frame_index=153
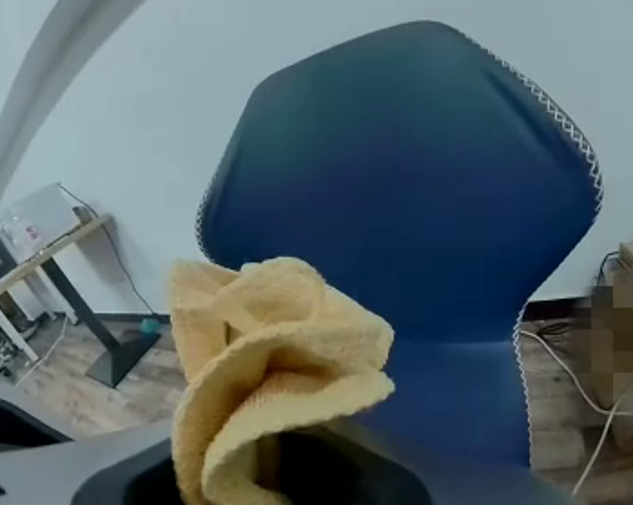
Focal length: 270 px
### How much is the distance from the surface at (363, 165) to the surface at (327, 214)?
roughly 7.0 cm

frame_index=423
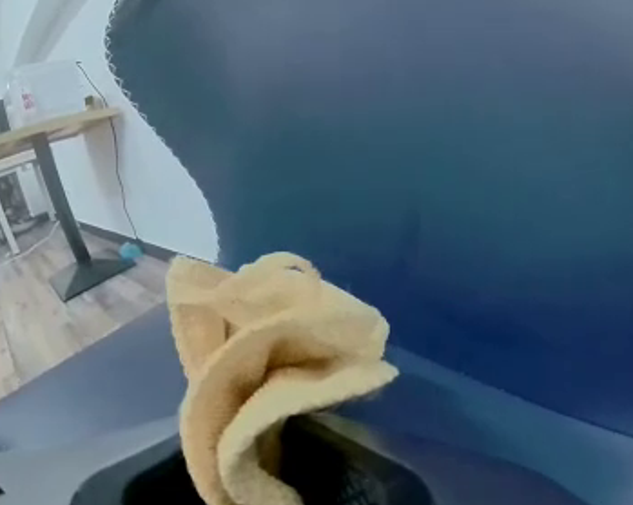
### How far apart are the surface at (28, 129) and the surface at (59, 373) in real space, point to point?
roughly 101.0 cm

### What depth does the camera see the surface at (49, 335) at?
roughly 67.3 cm

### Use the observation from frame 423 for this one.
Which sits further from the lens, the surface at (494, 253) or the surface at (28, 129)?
the surface at (28, 129)

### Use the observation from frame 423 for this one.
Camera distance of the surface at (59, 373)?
roughly 12.8 cm

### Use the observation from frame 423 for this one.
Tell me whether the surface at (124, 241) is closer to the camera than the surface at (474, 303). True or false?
false

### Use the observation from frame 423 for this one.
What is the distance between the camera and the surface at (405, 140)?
roughly 11.9 cm

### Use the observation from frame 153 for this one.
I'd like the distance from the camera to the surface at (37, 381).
roughly 113.6 cm

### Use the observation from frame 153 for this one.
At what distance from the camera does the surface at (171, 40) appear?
roughly 60.6 cm

